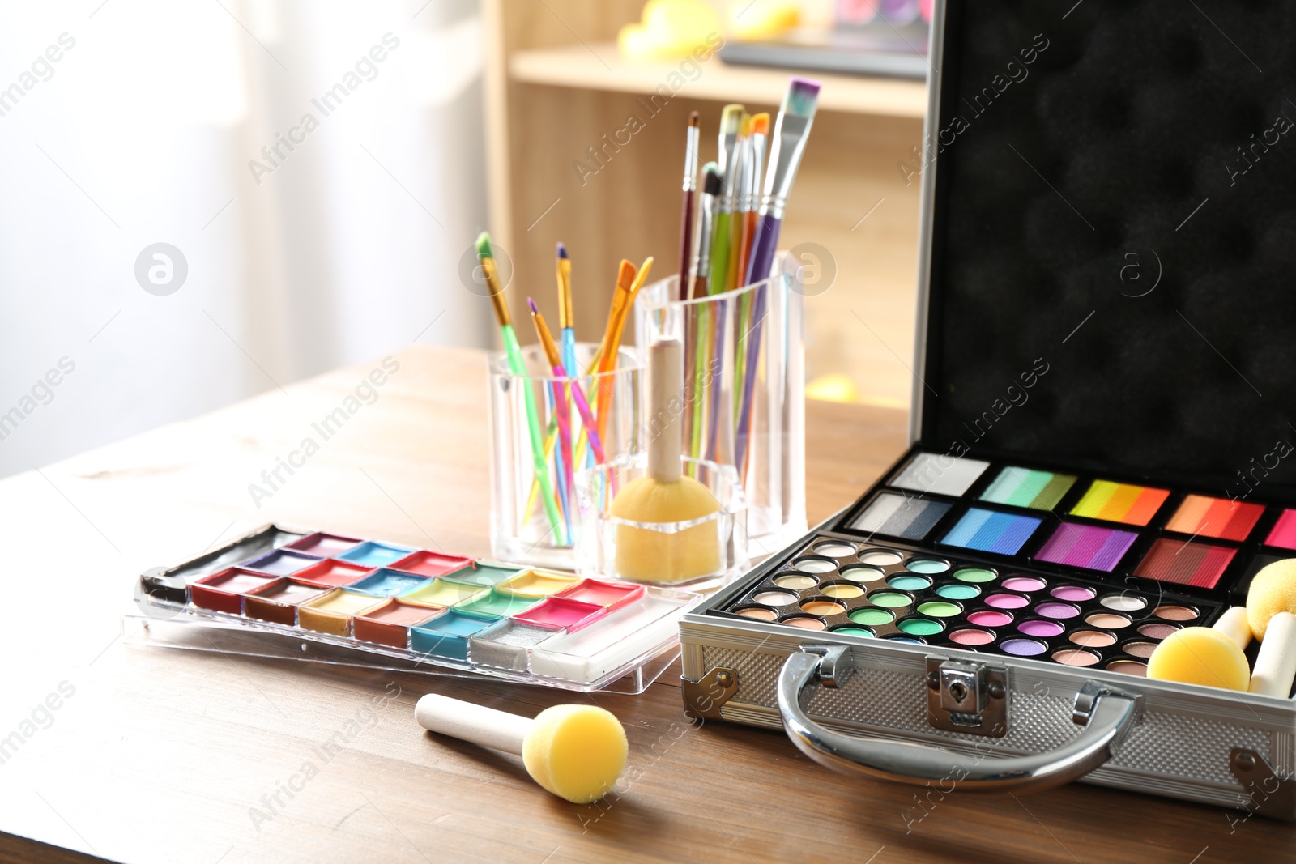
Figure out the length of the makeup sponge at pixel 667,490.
3.6 inches
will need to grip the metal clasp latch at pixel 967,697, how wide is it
1.0 inches
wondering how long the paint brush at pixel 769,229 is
6.2 inches
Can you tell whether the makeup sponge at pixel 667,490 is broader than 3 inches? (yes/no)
no
